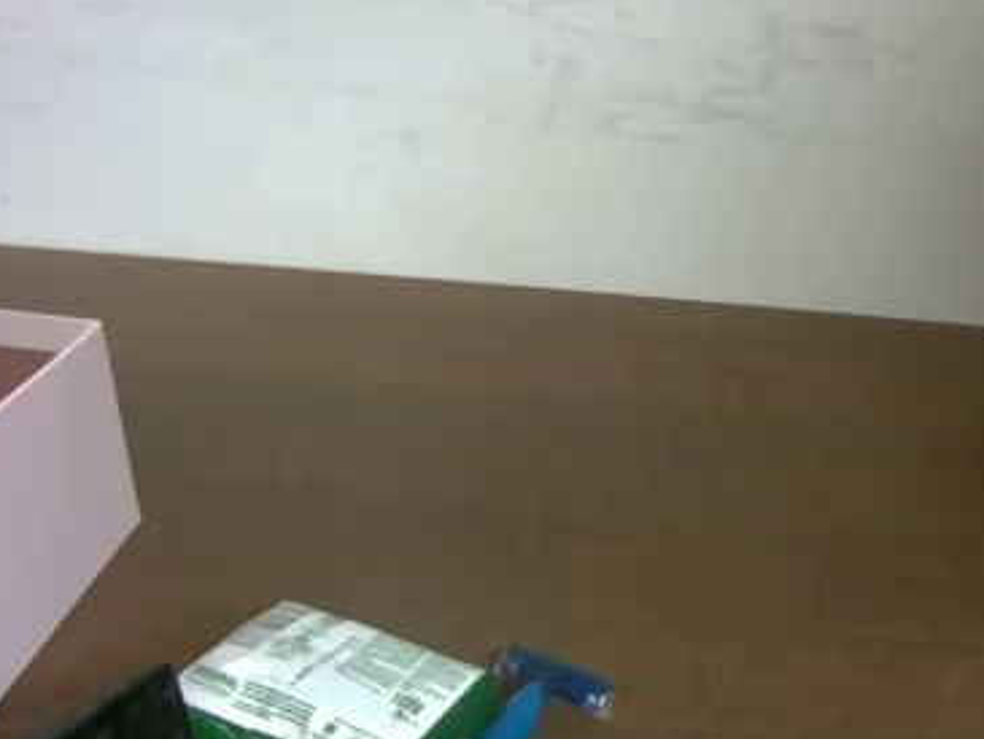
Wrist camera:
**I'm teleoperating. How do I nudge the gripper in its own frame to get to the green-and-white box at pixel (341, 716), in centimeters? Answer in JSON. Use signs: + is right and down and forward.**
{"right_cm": -7.6, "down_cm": 11.6, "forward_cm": 11.5}

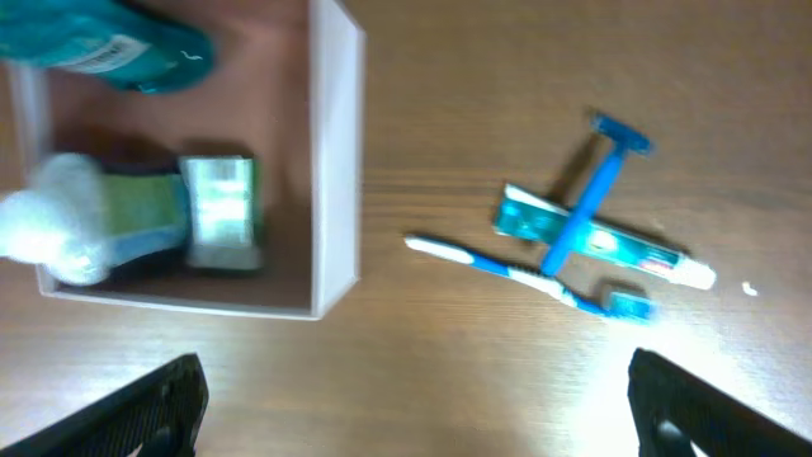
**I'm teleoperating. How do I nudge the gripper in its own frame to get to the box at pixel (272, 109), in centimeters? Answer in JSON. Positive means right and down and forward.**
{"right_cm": -10.5, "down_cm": -2.1, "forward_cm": 26.1}

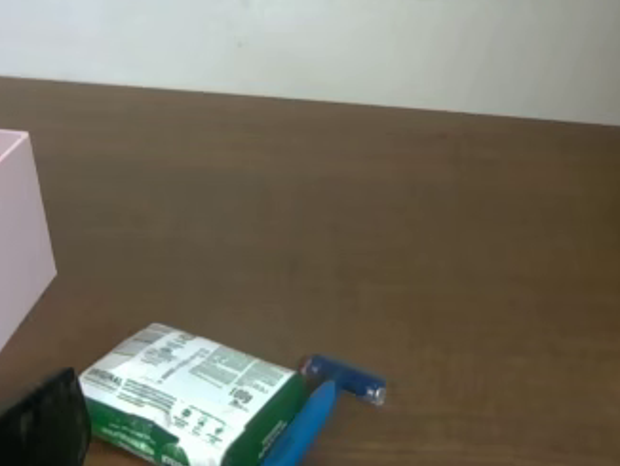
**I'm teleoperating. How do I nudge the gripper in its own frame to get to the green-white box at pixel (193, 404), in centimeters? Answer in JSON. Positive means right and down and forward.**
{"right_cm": -7.6, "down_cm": 11.6, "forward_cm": 11.5}

